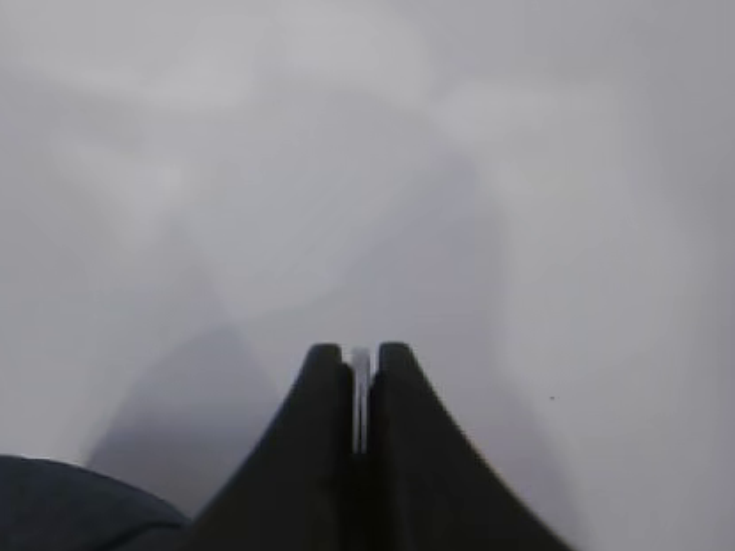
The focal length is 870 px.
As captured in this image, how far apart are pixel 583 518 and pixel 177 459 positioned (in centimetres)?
12.2

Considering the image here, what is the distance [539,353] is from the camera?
10.17 inches

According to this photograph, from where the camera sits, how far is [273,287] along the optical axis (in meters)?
0.274

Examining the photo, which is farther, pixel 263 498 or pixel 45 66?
pixel 45 66

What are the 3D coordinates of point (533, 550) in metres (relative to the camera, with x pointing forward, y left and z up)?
(0.074, -0.014, -0.023)

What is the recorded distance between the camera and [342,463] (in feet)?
0.297

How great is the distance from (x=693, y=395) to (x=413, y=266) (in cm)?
8.8

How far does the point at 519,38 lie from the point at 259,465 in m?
0.214

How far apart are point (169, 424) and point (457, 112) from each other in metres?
0.133

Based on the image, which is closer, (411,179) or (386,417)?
(386,417)

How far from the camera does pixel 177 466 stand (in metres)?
0.272

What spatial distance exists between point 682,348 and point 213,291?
0.467 ft

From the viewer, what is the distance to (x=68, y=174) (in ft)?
0.954

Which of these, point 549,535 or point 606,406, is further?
point 606,406

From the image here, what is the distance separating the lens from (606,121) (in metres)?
0.264

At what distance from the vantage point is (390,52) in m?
0.278

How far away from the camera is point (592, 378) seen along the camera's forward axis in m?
0.255

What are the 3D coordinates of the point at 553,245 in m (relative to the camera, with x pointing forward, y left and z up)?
(0.262, -0.056, 0.009)

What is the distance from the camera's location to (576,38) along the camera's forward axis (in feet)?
0.880

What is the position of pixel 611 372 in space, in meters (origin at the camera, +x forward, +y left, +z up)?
(0.254, -0.071, -0.028)
